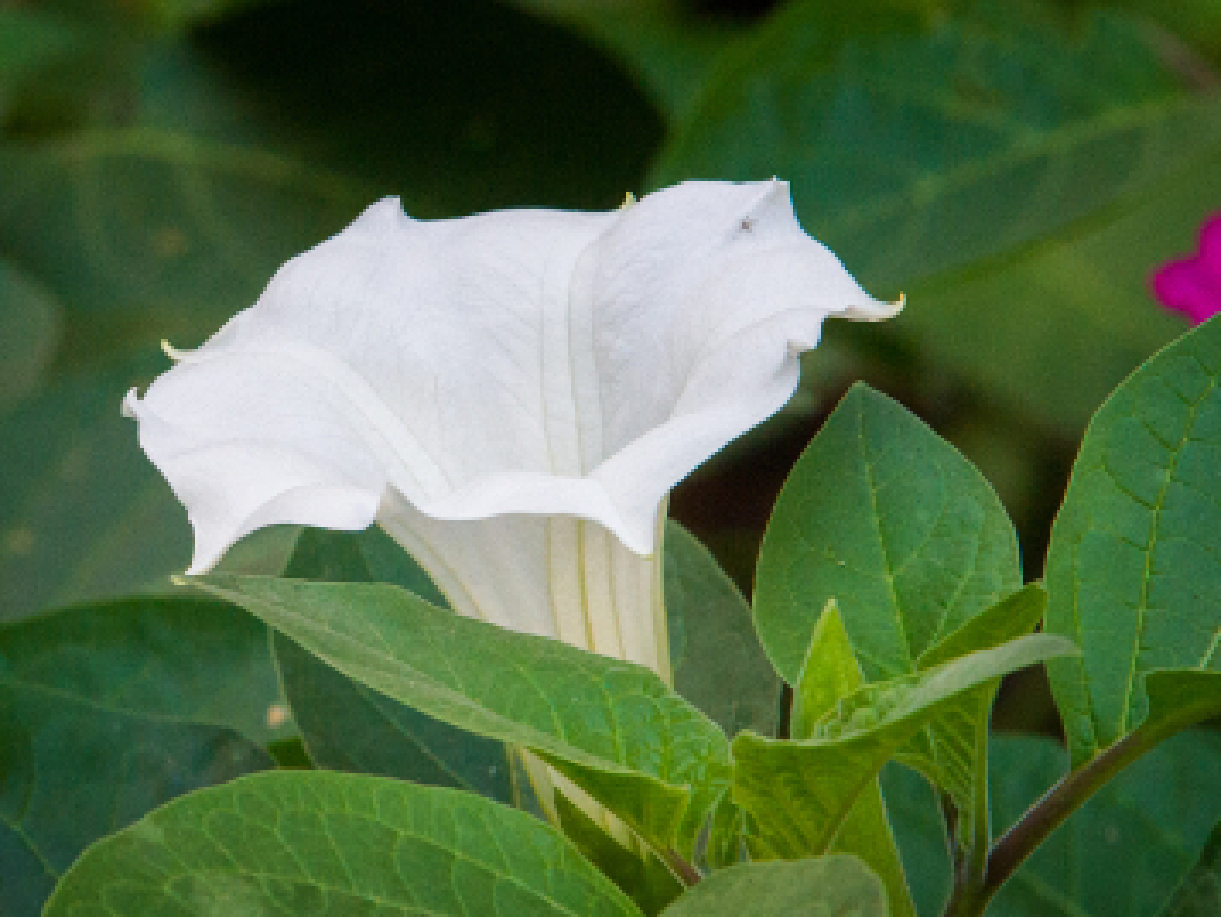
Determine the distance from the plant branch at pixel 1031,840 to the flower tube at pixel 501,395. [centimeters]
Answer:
Around 8.9 centimeters
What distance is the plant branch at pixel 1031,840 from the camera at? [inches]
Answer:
Around 13.2 inches
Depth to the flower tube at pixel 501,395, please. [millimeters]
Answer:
Around 370 millimeters
